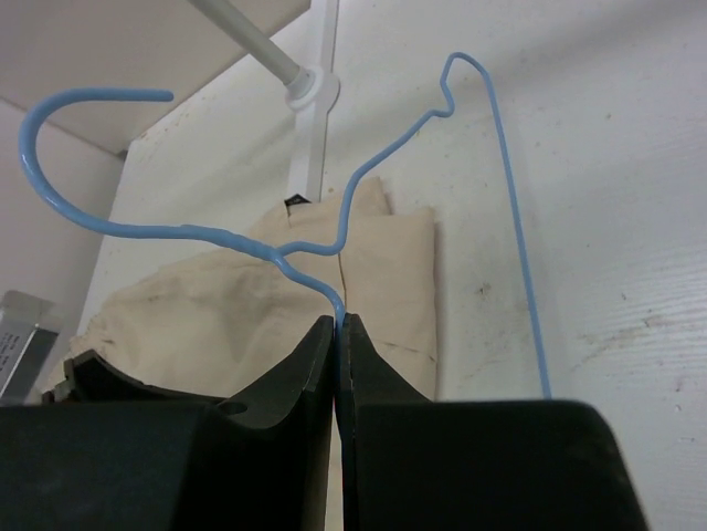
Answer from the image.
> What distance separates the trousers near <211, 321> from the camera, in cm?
It's about 40.3 centimetres away.
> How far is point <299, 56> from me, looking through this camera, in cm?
Somewhere near 54.5 centimetres.
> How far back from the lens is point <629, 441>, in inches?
Point <629, 441> sits about 8.7 inches away.
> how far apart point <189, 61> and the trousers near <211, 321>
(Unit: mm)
It comes to 475 millimetres.
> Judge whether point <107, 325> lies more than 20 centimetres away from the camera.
Yes.
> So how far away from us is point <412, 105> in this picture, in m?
Depth: 0.394 metres.
